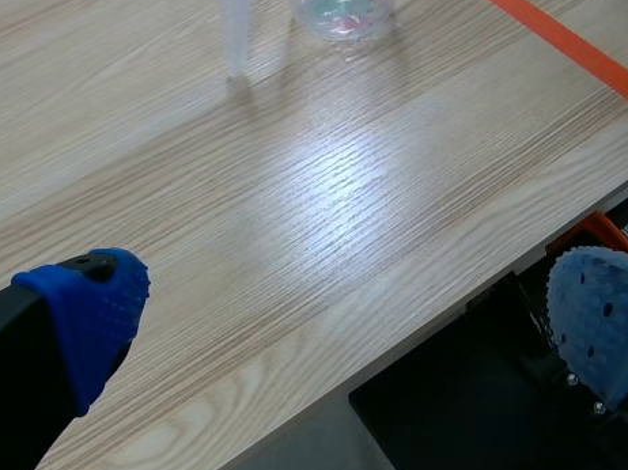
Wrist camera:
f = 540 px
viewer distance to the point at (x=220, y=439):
26 cm
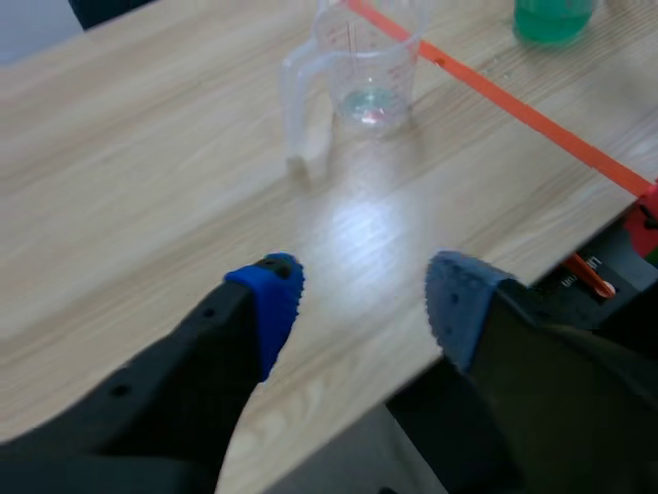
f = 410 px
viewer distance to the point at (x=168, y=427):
8 cm
